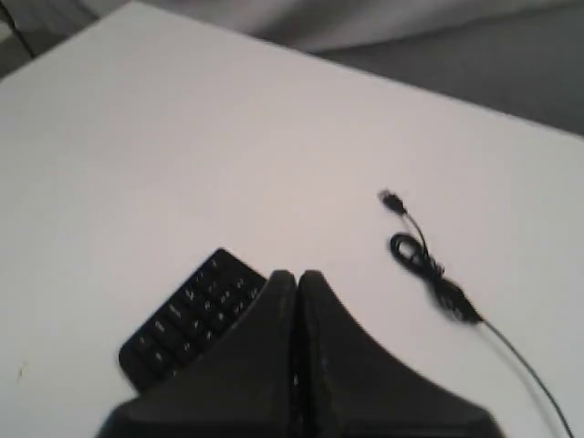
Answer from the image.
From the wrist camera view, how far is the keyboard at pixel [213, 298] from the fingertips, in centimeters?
33.8 centimeters
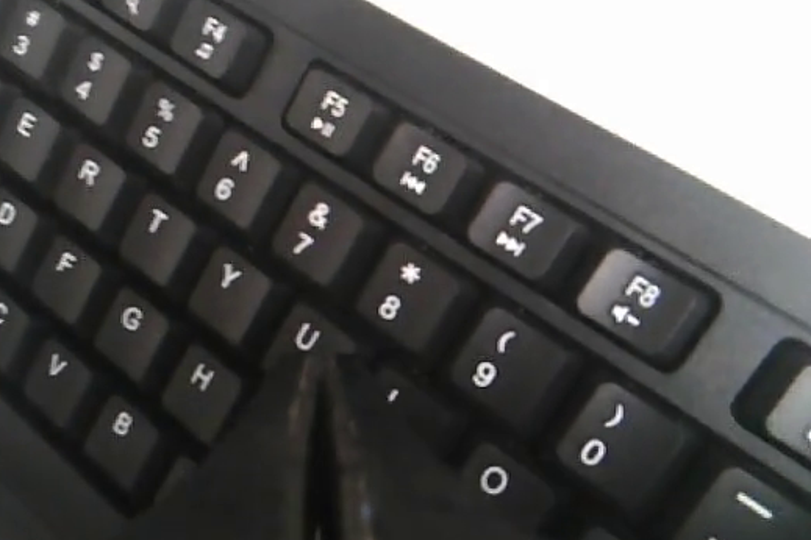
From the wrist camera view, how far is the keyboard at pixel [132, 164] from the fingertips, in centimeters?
7.1 centimeters
